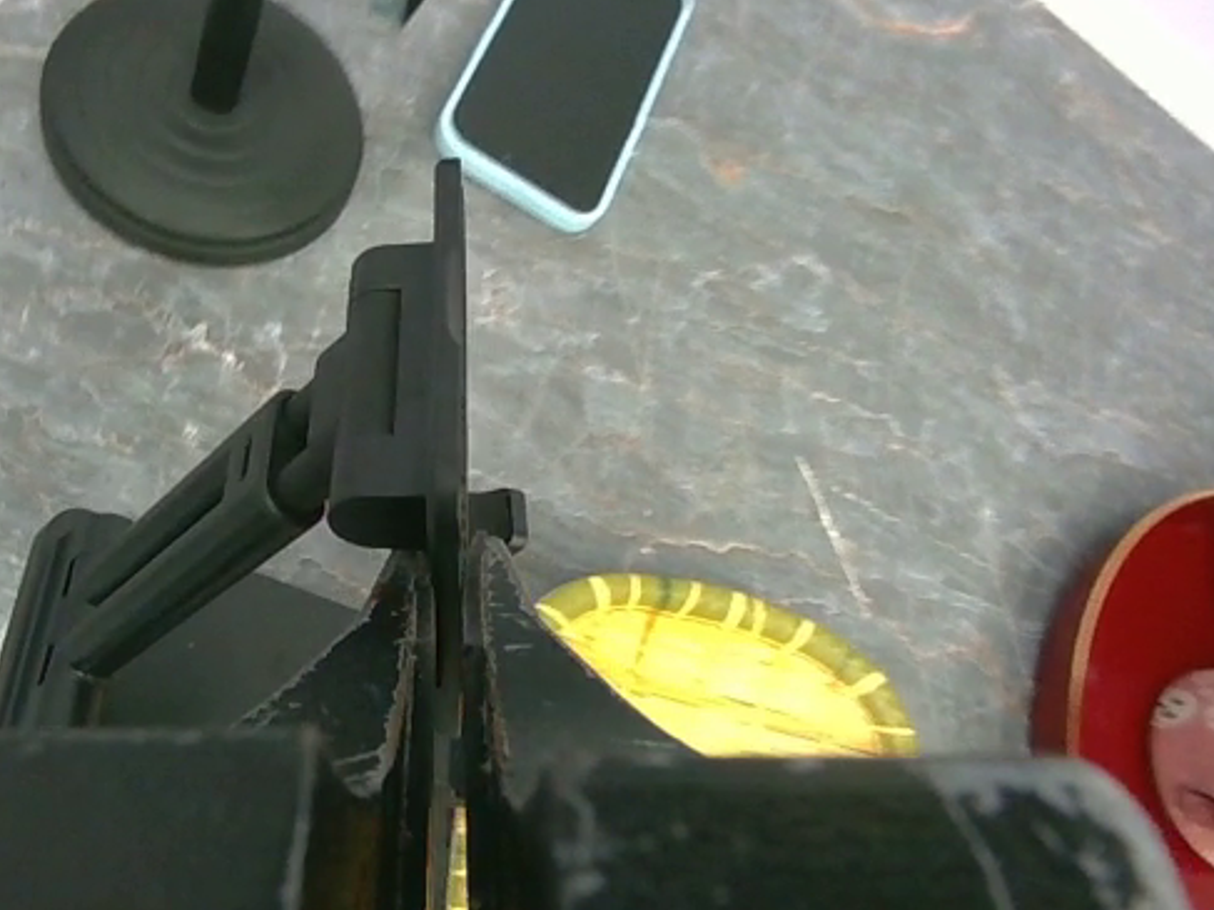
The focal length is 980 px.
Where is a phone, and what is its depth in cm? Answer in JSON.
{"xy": [542, 120], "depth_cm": 39.5}
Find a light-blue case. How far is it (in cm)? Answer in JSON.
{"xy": [482, 165], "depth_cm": 38.0}
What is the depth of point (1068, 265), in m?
0.504
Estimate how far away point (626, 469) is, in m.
0.374
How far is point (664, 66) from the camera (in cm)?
42.9
